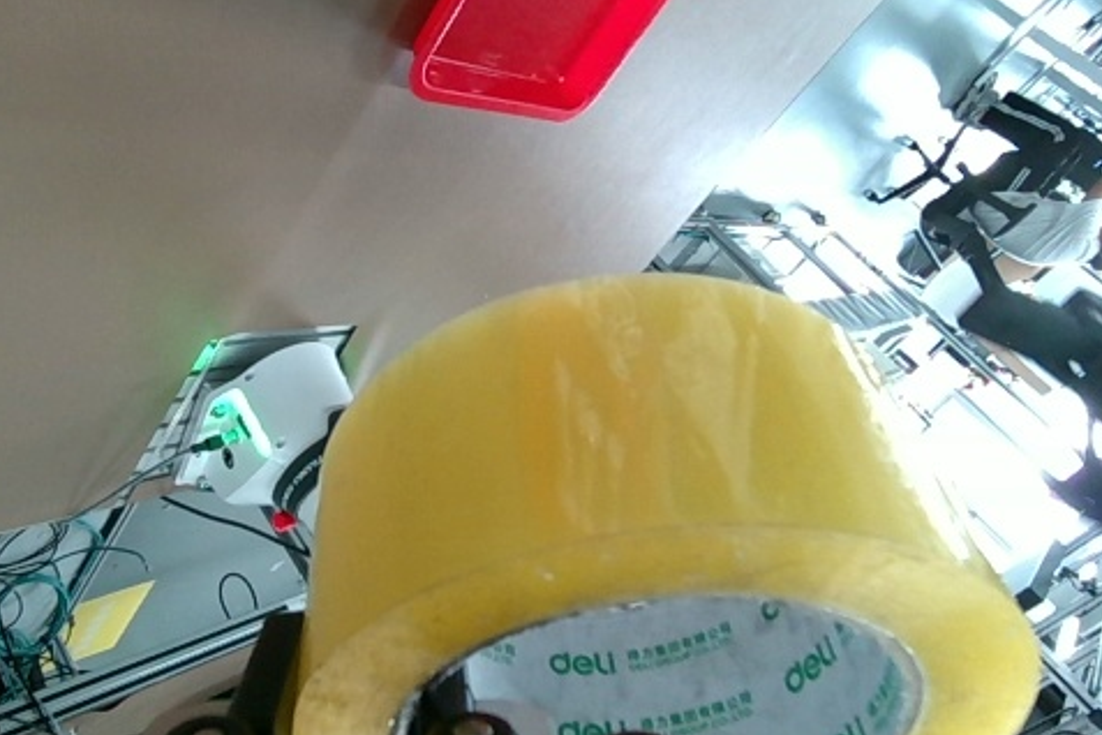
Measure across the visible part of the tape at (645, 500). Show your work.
Physical size ≈ 9.1 cm
Opposite edges: (314, 562), (984, 559)
Size in the image = sqrt((984 - 314)^2 + (562 - 559)^2) = 670 px
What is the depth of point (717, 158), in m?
1.30
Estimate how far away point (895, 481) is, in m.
0.12
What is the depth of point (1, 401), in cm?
74.9
